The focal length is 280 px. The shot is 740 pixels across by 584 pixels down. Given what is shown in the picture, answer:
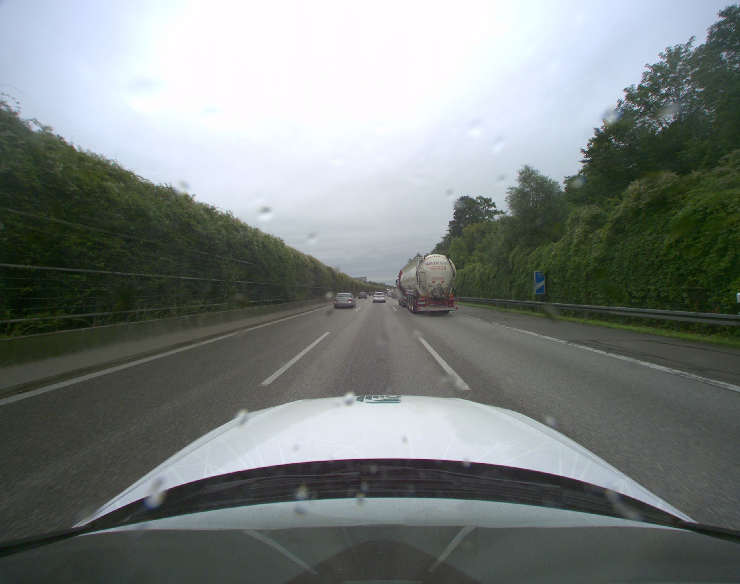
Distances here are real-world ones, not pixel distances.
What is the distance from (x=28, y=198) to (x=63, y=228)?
2.95 ft

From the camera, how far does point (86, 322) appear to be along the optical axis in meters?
6.50

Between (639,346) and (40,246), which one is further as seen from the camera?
(639,346)

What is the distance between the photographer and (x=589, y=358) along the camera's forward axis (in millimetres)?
5966

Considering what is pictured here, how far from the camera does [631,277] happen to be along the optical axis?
12.5m

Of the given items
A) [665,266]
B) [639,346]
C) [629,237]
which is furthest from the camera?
[629,237]

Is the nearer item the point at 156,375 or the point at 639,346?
the point at 156,375

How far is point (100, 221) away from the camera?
6.68 m

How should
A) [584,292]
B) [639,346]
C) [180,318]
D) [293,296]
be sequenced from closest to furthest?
[639,346] → [180,318] → [584,292] → [293,296]

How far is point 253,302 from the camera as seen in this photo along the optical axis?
14.7m

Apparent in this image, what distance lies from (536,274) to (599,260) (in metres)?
4.46

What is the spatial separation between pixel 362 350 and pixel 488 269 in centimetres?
2452

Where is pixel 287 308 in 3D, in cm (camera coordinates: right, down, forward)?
(-578, 119, 1822)

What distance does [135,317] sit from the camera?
24.6ft

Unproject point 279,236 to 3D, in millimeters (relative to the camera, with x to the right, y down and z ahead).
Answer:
(-6592, -3632, 19058)

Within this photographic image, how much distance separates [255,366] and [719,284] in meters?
14.7

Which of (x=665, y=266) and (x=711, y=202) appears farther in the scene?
(x=665, y=266)

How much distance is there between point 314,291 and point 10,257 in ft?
79.6

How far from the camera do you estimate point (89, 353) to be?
5.71 metres

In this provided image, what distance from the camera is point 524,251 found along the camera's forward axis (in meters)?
20.9

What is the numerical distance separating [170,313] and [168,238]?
2.38m

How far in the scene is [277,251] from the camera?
17.2 m

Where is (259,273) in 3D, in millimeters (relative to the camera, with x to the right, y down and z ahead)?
(-6491, -908, 15540)
